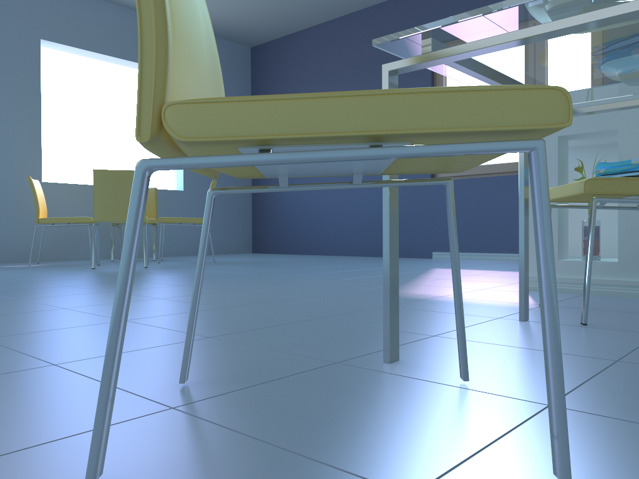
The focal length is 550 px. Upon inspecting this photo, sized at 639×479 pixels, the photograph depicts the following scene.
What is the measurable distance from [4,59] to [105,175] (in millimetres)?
1776

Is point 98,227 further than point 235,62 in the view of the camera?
No

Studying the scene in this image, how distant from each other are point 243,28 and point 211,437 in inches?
238

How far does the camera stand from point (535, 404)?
776 millimetres

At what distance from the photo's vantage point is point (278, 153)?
1.72 feet

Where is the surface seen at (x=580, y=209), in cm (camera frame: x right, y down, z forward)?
(117, -13, 247)

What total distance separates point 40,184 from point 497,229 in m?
3.83

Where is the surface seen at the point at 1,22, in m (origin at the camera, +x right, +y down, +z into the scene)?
(-2.68, -1.83, 4.67)

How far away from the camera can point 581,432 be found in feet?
2.19

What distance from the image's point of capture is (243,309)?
1.77 meters

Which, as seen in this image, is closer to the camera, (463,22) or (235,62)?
(463,22)

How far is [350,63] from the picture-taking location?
569cm

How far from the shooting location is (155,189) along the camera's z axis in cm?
540

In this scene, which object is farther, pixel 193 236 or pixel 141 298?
pixel 193 236

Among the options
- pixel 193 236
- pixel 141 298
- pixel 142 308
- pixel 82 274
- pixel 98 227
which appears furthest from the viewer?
pixel 193 236

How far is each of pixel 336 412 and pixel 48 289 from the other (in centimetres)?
208

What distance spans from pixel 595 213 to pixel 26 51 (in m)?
4.96

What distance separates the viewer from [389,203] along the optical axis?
1.02 metres

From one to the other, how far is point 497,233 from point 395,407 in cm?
415

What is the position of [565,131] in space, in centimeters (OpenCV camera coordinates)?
(97, -42, 217)

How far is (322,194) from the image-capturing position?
5.97m

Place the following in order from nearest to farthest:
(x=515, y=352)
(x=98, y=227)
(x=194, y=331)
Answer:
(x=194, y=331) < (x=515, y=352) < (x=98, y=227)

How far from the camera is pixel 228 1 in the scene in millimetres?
5382
